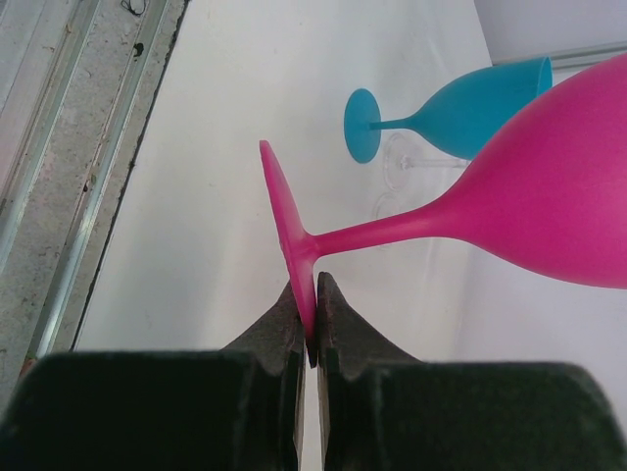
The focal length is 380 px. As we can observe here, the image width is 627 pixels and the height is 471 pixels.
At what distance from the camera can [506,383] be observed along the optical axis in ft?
0.11

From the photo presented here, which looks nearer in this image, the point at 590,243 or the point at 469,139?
the point at 590,243

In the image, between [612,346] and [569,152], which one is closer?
[569,152]

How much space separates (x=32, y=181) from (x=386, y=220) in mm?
159

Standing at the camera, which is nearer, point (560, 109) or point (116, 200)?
point (560, 109)

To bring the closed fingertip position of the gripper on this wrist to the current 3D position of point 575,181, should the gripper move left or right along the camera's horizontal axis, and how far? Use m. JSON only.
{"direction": "right", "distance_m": 0.072}

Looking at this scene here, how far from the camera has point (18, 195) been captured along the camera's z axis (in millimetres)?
168

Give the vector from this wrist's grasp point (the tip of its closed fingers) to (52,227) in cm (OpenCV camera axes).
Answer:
(-12.3, -2.1, 3.0)

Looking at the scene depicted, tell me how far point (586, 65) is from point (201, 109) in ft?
2.81

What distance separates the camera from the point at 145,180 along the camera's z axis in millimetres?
215

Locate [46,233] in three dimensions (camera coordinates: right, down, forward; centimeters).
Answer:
(-12.7, -0.1, 17.8)

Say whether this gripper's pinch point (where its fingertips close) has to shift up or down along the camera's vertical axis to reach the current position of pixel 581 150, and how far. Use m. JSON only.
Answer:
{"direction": "up", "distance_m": 0.040}

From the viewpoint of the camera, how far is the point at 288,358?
72mm

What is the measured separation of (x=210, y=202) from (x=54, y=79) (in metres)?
0.10

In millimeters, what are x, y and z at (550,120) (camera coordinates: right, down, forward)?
(67, -33, 108)

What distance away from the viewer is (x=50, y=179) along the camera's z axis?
177 millimetres

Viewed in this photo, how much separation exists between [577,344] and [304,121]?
2.148 ft

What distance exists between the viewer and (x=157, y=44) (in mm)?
211

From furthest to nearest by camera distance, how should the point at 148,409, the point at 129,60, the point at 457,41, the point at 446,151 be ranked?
the point at 457,41 > the point at 446,151 > the point at 129,60 > the point at 148,409

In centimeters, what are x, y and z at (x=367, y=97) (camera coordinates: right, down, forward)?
(5.3, -14.3, 39.7)

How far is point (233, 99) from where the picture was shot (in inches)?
10.20

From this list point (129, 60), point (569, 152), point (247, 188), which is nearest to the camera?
point (569, 152)

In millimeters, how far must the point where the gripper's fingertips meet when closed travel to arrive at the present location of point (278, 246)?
164

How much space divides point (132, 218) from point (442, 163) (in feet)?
1.63

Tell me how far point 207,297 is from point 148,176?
8.9cm

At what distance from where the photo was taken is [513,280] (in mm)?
756

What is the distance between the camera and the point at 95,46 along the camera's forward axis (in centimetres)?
18.6
